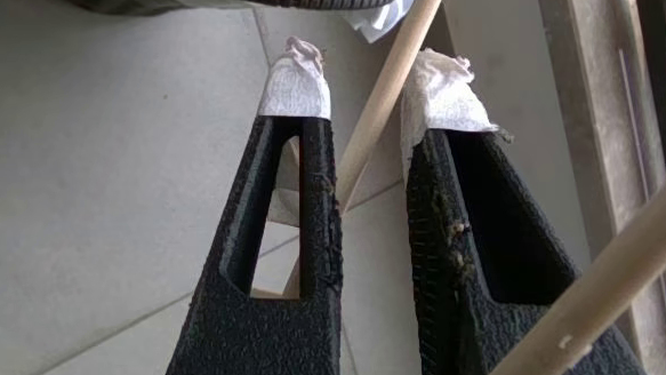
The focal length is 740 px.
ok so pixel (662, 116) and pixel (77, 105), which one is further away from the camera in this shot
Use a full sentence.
From the camera's viewpoint, the farther of pixel (662, 116) and pixel (77, 105) is pixel (662, 116).
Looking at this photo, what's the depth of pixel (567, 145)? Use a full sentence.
The distance between the lens and pixel (567, 145) is 91.2 centimetres.
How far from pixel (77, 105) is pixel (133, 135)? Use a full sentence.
Measured in 3D, the distance from pixel (133, 135) to pixel (77, 105) is 7.1 centimetres.
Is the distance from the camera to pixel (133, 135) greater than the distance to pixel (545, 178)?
No
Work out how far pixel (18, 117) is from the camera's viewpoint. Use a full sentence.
From the lens, pixel (18, 117) is about 73.1 centimetres away.
